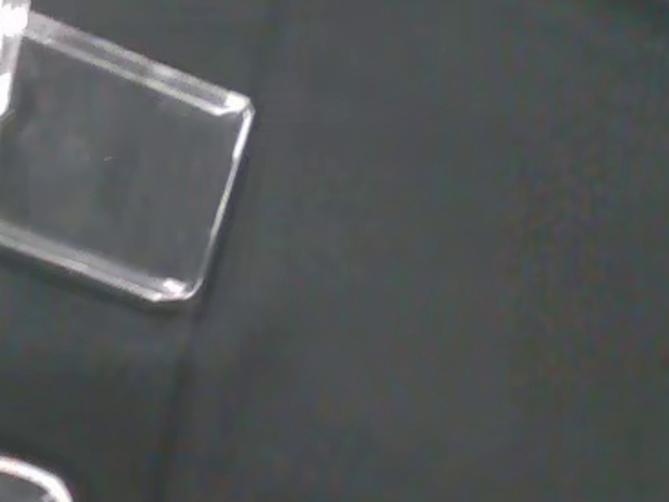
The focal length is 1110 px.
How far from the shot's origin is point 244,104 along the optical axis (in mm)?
471

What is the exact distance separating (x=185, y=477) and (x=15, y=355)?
74 mm

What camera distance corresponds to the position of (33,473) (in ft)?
1.165

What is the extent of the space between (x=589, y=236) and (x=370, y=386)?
5.48 inches

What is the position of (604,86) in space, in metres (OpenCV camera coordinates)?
(0.132, -0.081, 0.558)

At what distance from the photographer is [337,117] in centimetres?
48.7

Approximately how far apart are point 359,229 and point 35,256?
13.5cm

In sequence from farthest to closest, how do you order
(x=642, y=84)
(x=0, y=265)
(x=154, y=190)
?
(x=642, y=84)
(x=154, y=190)
(x=0, y=265)

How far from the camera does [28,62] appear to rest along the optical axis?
44.0cm

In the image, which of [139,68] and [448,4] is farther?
[448,4]

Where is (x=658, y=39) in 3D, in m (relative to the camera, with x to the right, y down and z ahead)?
(0.166, -0.109, 0.588)

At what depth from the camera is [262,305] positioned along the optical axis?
43.3cm

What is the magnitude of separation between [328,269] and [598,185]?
0.496 feet

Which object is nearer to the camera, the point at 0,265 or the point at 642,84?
the point at 0,265

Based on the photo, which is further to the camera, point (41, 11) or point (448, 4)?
point (448, 4)

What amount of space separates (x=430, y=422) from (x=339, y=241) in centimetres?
8.2

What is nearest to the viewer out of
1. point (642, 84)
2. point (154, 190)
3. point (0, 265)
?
point (0, 265)

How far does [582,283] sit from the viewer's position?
1.636ft

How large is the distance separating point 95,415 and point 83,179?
0.094 meters

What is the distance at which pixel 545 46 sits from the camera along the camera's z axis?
0.554m

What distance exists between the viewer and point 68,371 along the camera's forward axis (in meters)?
0.392

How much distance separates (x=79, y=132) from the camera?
0.435m

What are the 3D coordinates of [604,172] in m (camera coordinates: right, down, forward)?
(0.126, -0.037, 0.533)
